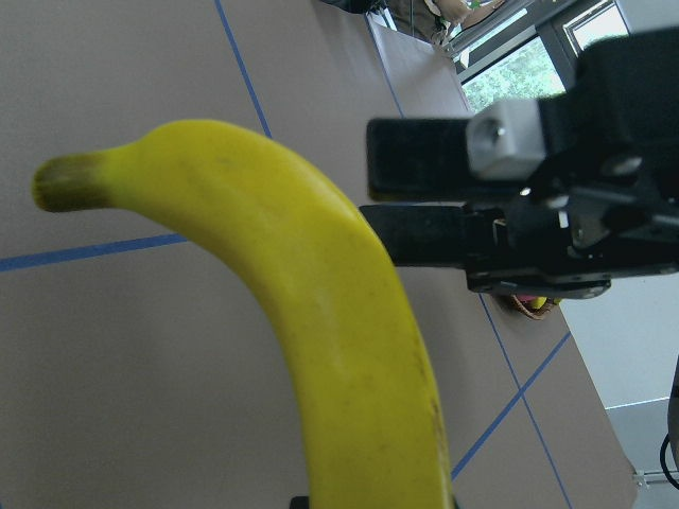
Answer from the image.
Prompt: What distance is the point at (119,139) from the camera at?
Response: That's 484 mm.

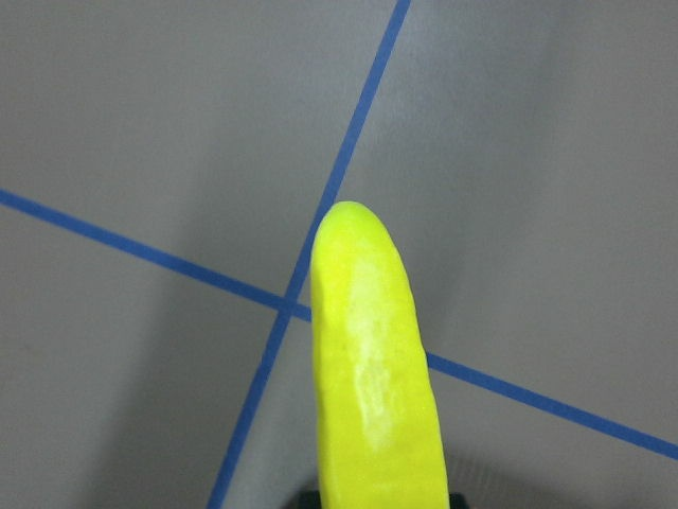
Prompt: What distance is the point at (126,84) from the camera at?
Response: That's 369 mm.

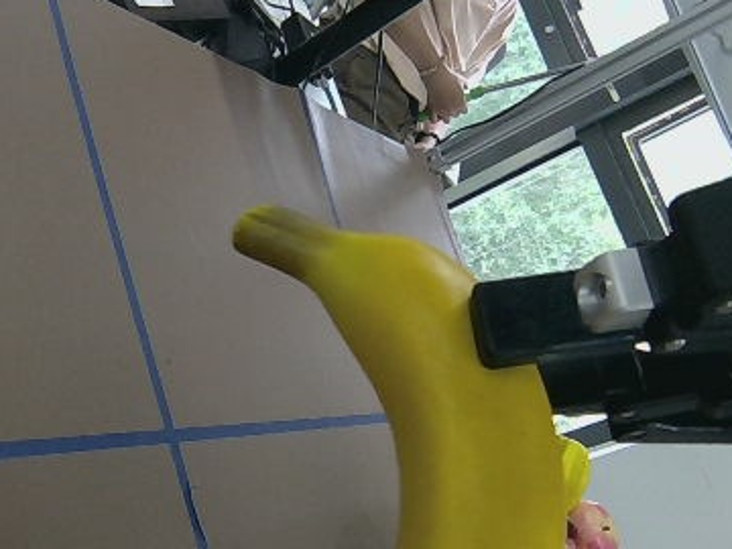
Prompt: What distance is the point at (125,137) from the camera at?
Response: That's 762 mm.

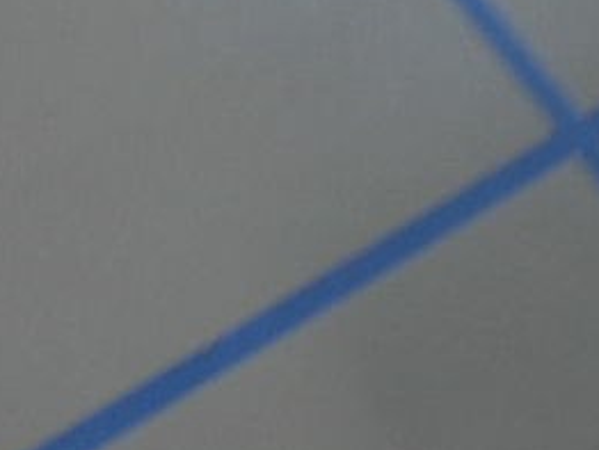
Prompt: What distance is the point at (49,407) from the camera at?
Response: That's 310 mm.

